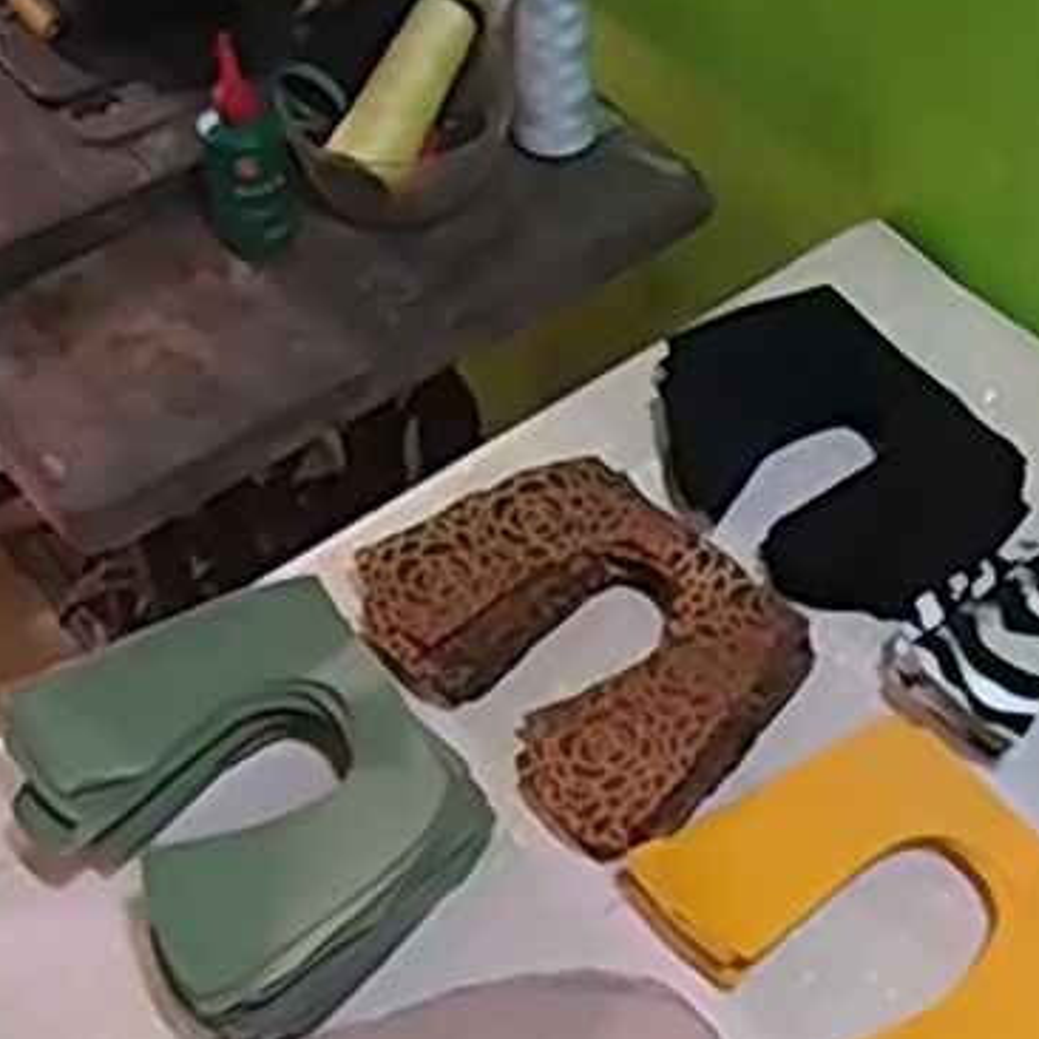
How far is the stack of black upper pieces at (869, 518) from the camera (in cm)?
78.3
